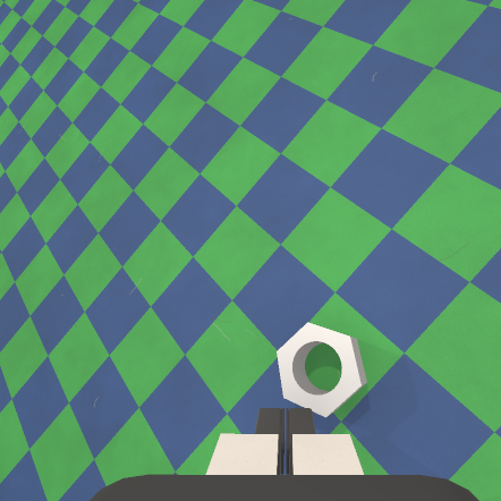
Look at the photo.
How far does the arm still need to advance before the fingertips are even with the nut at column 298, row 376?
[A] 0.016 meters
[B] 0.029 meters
A
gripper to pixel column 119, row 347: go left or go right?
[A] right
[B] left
B
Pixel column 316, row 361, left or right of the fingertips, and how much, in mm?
right: 17 millimeters
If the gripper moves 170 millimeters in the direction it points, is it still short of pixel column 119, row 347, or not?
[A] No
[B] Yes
A
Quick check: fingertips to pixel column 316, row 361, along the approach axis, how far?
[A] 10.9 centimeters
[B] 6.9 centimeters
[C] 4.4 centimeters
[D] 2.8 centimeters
D
